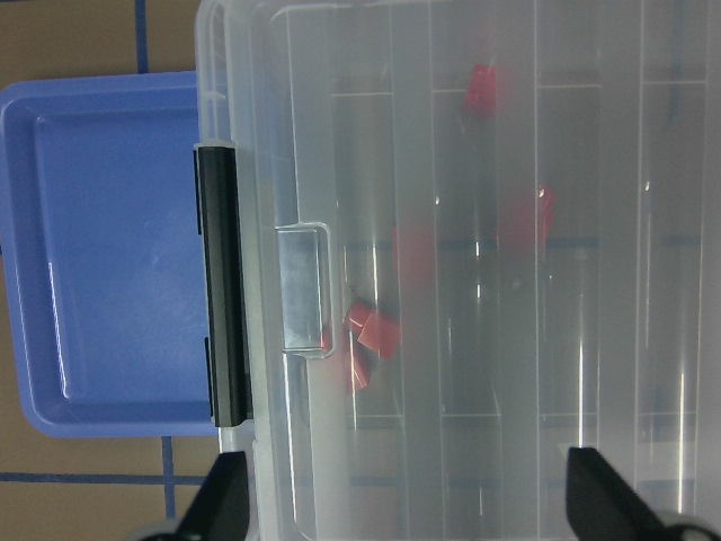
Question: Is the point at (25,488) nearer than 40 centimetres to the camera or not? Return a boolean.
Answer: false

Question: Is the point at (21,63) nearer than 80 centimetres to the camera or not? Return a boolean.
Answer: true

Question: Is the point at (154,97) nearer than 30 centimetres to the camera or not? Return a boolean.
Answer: false

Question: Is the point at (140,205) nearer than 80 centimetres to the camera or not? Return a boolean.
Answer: true

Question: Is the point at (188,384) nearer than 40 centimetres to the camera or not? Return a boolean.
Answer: false

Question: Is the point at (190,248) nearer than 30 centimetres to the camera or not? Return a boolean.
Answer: false

